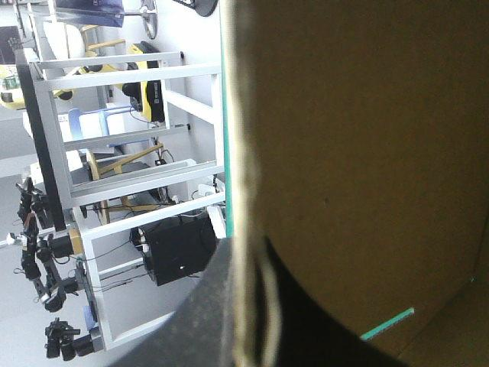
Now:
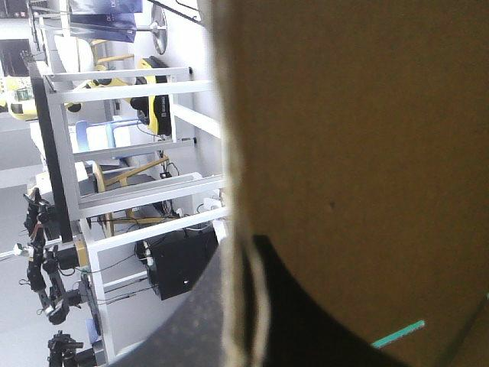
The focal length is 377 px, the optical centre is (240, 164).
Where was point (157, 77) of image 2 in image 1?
[149, 62]
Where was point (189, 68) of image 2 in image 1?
[181, 52]
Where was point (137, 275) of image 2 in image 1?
[133, 262]
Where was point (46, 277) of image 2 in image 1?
[40, 265]
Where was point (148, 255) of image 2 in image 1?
[143, 242]
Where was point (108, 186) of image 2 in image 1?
[102, 174]
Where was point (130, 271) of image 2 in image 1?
[125, 258]
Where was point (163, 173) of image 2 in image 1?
[157, 161]
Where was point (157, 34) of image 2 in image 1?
[147, 18]
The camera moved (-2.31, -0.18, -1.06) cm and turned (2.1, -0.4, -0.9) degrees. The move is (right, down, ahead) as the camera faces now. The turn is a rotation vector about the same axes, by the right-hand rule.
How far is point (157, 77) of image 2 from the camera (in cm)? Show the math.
In image 1: (149, 62)
Lens distortion: small
Corrected for the turn = (149, 62) rotated by (-2.1, 0.4, 0.9) degrees = (154, 75)
Parallax in x = 154 - 157 = -3 px, too small to triangulate
Estimated depth ≈ 340.5 cm
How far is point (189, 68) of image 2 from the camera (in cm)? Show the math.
In image 1: (181, 52)
Lens distortion: small
Corrected for the turn = (181, 52) rotated by (-2.1, 0.4, 0.9) degrees = (186, 66)
Parallax in x = 186 - 189 = -3 px, too small to triangulate
Estimated depth ≈ 308.8 cm
